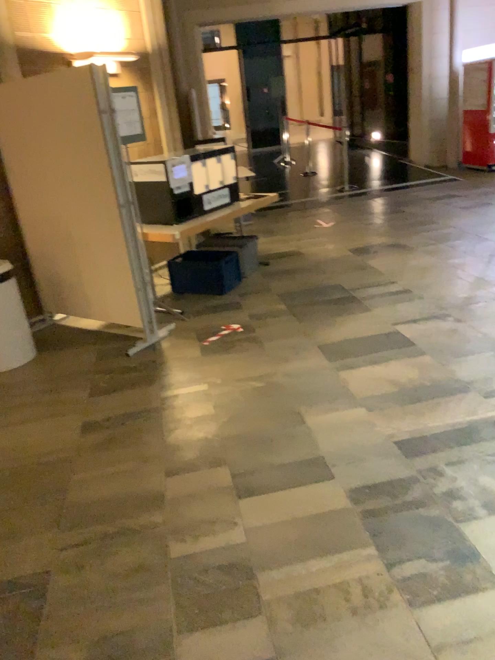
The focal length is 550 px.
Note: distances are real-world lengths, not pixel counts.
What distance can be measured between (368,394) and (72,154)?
261cm

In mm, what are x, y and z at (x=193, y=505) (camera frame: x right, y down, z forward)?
(-229, 789, 2367)

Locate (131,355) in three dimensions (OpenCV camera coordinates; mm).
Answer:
(-826, 237, 3939)

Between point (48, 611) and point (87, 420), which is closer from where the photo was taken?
point (48, 611)

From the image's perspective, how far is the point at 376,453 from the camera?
2557 mm

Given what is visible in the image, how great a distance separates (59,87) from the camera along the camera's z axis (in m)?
3.68

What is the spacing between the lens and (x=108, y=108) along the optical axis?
3.63m

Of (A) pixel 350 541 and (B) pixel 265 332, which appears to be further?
(B) pixel 265 332

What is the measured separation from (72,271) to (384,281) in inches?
104

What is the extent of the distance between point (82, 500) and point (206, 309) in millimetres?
2426

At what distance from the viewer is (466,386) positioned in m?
3.03

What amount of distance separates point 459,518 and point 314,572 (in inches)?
24.3

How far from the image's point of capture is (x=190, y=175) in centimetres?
475

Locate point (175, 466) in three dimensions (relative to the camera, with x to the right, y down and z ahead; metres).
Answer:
(-0.34, 0.69, 2.65)

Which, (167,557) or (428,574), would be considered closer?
(428,574)

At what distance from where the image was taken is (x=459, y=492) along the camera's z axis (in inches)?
88.9

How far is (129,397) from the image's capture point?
3379 mm

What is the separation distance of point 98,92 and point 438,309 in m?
2.81

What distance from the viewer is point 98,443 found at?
292 centimetres

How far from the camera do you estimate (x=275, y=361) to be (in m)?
3.61

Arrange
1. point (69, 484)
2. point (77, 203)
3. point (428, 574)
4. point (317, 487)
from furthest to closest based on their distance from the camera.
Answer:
point (77, 203) > point (69, 484) > point (317, 487) > point (428, 574)

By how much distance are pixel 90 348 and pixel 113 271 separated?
0.62 m

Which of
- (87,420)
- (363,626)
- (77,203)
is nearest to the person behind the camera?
(363,626)
